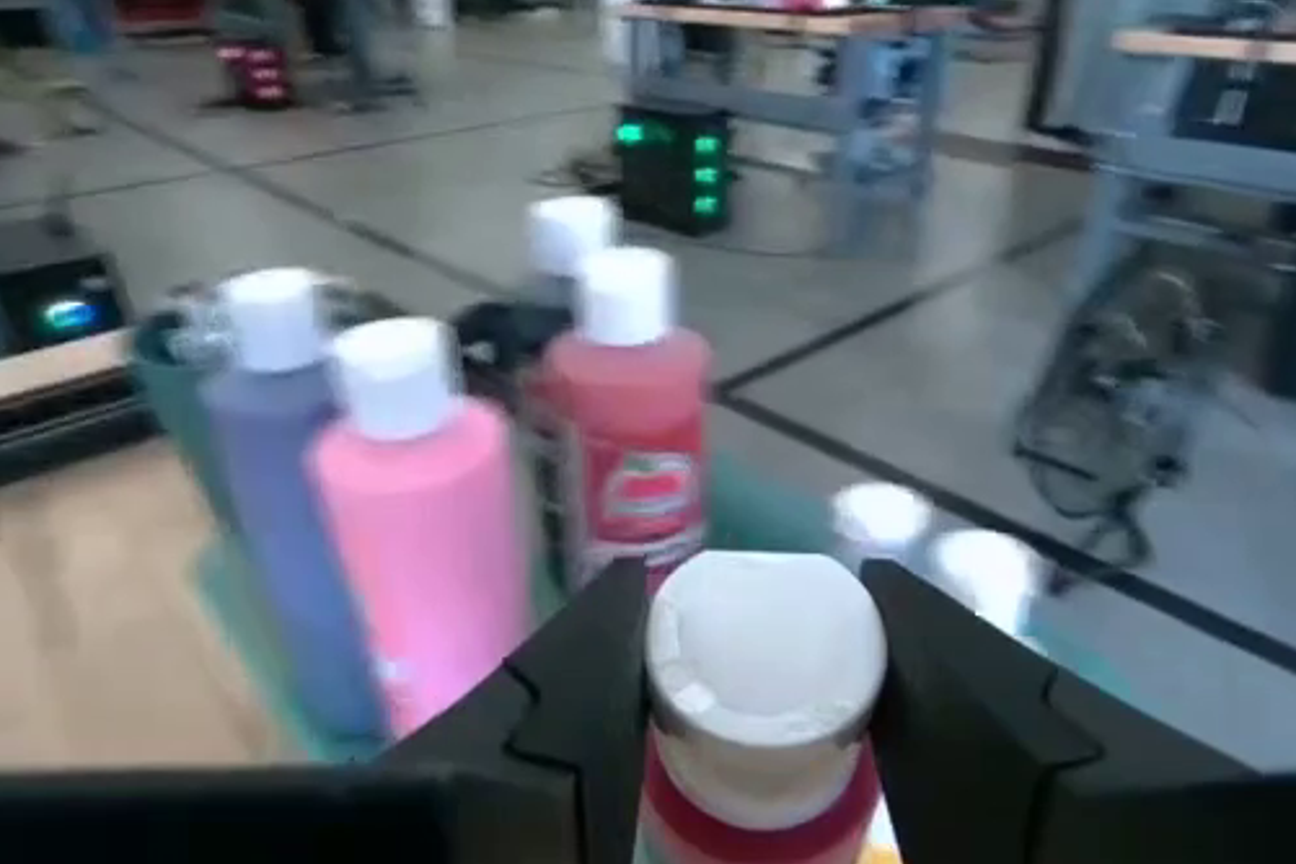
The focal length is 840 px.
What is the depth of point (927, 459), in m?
2.005
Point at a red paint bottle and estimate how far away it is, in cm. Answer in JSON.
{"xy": [624, 368], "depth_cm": 24.9}
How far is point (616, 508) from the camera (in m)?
0.267
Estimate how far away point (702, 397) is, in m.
0.263
